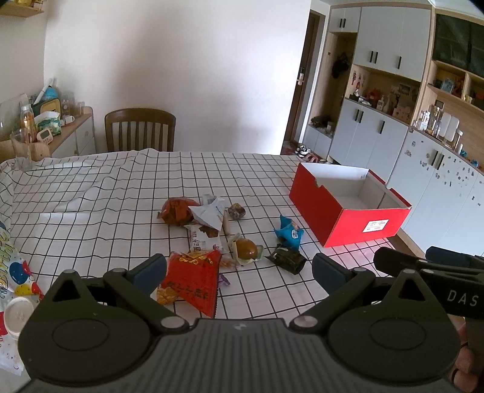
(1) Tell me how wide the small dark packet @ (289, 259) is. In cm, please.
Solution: 3.9cm, roughly.
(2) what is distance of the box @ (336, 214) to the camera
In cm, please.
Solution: Somewhere near 42.6cm.
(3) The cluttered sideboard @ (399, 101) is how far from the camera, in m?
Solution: About 1.827m from the camera.
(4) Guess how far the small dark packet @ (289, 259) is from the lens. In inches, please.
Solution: Close to 15.3in.
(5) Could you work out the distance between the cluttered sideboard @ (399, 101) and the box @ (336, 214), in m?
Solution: 2.355m or so.
